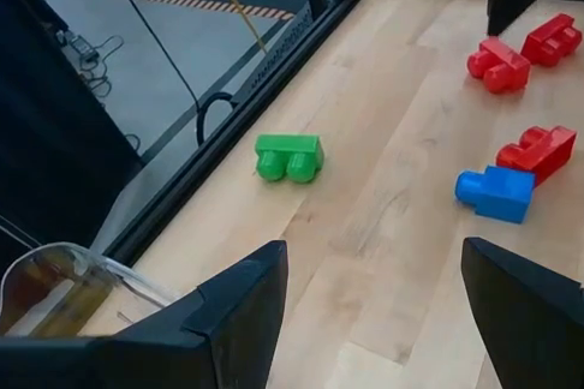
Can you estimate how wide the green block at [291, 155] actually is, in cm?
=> Roughly 4.3 cm
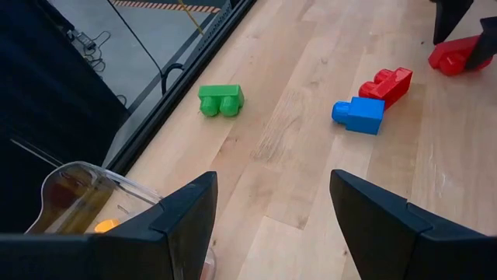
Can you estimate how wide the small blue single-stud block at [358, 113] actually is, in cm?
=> Roughly 5.9 cm
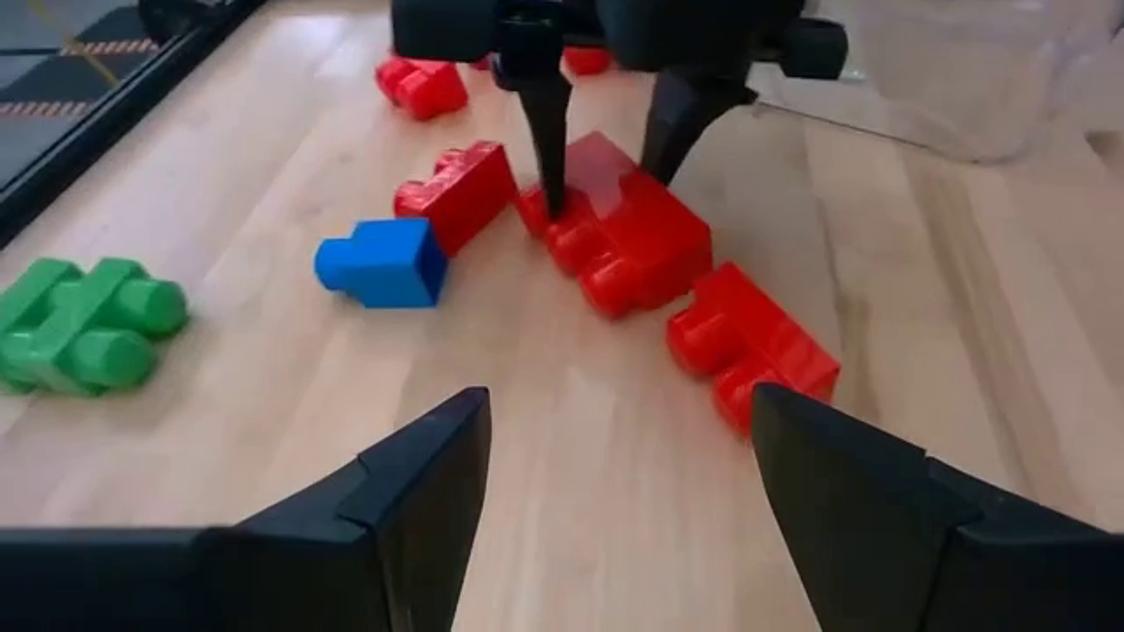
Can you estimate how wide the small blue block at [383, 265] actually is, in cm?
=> Roughly 4.2 cm
